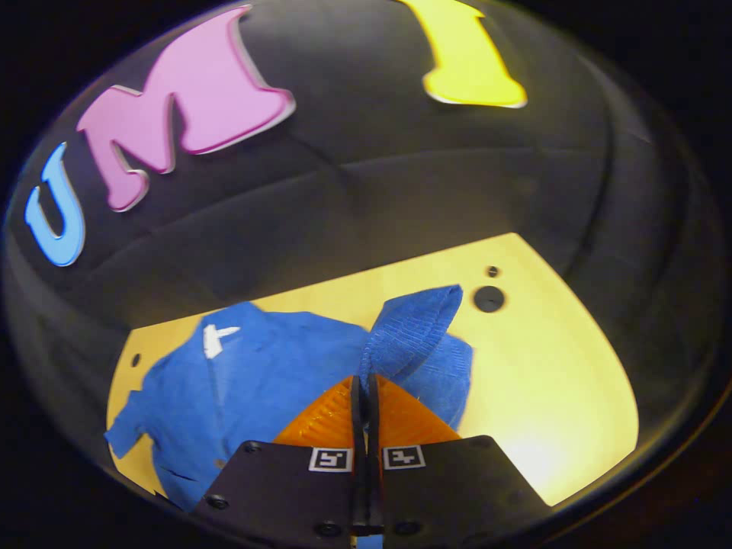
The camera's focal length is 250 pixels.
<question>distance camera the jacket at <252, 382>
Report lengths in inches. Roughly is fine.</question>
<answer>12in.</answer>
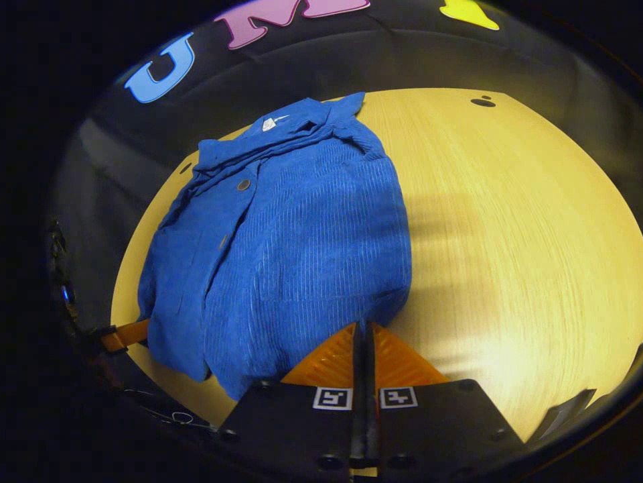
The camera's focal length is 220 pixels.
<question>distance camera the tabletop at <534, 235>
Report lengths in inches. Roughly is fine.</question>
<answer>5in.</answer>
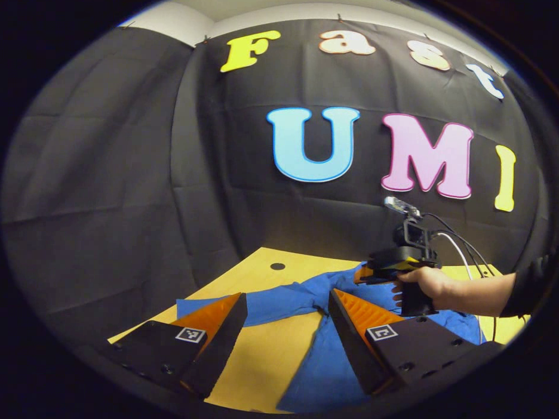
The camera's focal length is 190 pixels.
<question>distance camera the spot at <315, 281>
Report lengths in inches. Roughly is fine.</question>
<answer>21in.</answer>
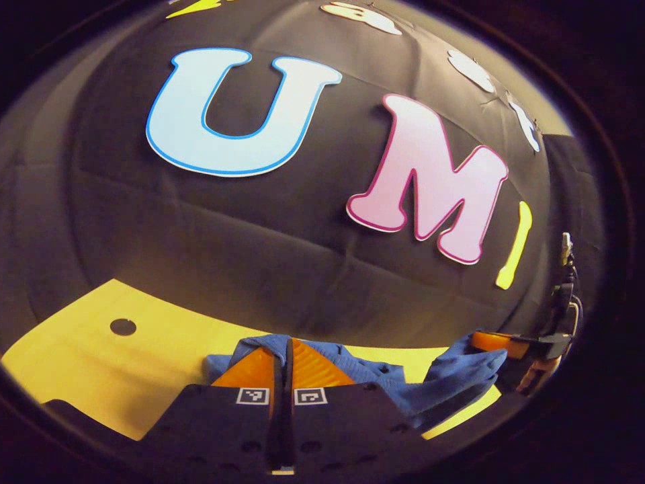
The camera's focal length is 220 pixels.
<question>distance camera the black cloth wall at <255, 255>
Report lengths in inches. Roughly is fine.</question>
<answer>14in.</answer>
